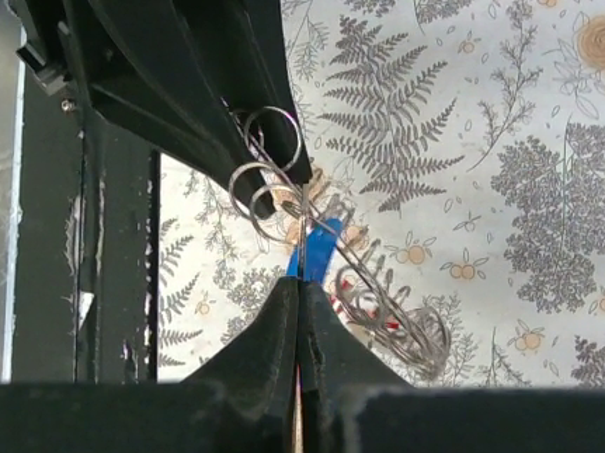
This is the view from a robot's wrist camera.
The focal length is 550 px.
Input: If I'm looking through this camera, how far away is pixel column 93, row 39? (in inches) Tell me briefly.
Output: Pixel column 93, row 39 lies at roughly 6.5 inches from the camera.
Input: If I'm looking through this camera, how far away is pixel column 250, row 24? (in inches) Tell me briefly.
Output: Pixel column 250, row 24 lies at roughly 6.8 inches from the camera.
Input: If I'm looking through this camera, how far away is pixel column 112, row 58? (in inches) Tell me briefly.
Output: Pixel column 112, row 58 lies at roughly 7.1 inches from the camera.
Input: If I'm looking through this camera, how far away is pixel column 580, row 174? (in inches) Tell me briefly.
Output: Pixel column 580, row 174 lies at roughly 14.6 inches from the camera.
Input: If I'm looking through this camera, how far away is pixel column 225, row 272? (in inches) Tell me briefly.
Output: Pixel column 225, row 272 lies at roughly 16.4 inches from the camera.
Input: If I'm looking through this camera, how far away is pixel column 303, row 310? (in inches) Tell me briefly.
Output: Pixel column 303, row 310 lies at roughly 4.7 inches from the camera.
